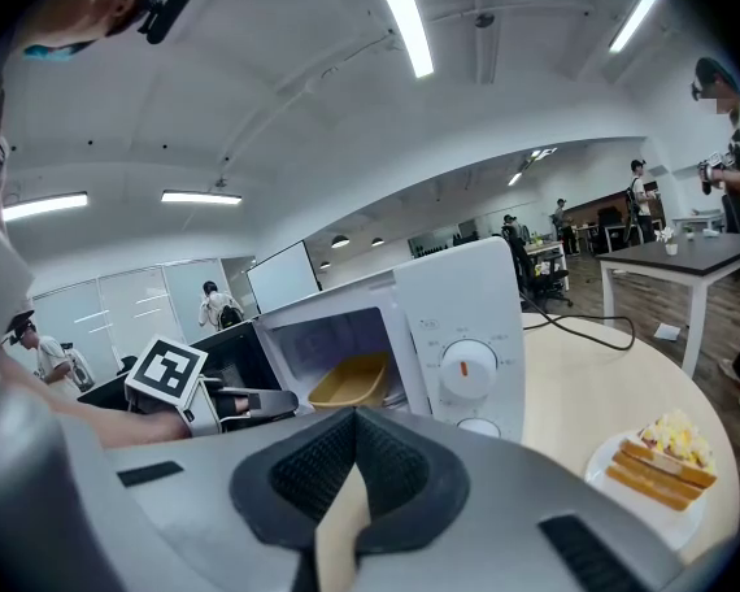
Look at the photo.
[INFO] the point at column 251, row 148 depth from viewpoint: 221 centimetres
[INFO] the point at column 503, row 204 depth from viewpoint: 341 centimetres
[INFO] the point at column 336, row 165 depth from viewpoint: 277 centimetres
[INFO] the point at column 333, row 240 depth from viewpoint: 422 centimetres
